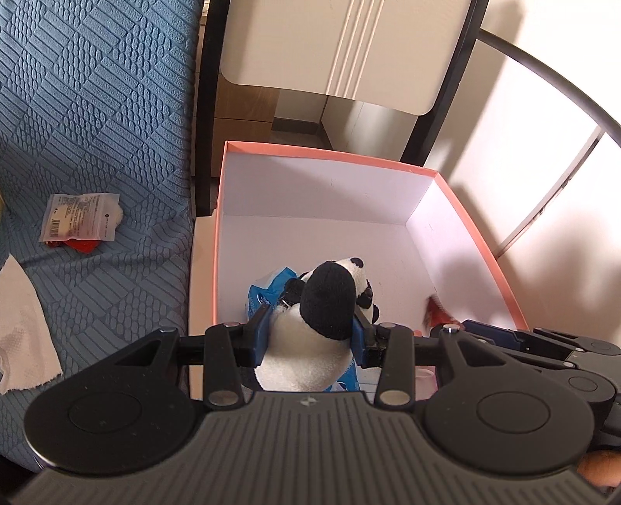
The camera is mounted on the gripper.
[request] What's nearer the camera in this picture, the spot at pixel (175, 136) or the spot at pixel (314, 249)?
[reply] the spot at pixel (175, 136)
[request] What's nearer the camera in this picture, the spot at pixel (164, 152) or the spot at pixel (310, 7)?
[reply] the spot at pixel (310, 7)
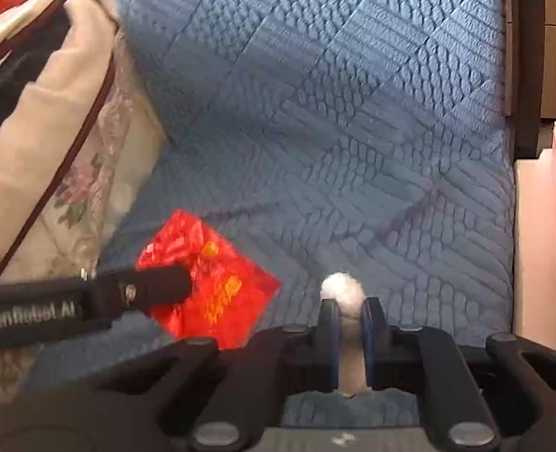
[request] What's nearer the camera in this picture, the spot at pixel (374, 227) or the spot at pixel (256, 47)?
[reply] the spot at pixel (374, 227)
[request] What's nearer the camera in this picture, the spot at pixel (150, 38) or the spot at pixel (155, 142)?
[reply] the spot at pixel (150, 38)
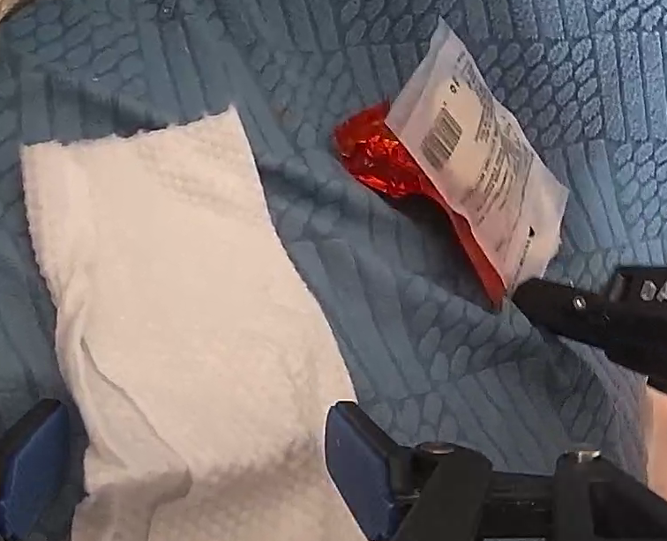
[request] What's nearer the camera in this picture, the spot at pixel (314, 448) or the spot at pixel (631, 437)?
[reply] the spot at pixel (314, 448)
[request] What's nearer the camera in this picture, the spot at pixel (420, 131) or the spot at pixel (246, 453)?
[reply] the spot at pixel (246, 453)
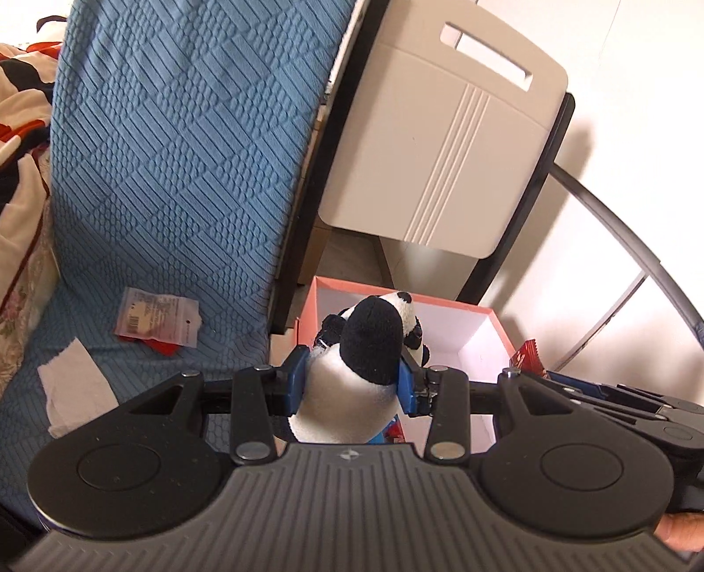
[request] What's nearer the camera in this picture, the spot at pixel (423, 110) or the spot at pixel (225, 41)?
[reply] the spot at pixel (225, 41)
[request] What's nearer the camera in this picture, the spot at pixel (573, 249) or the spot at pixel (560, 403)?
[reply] the spot at pixel (560, 403)
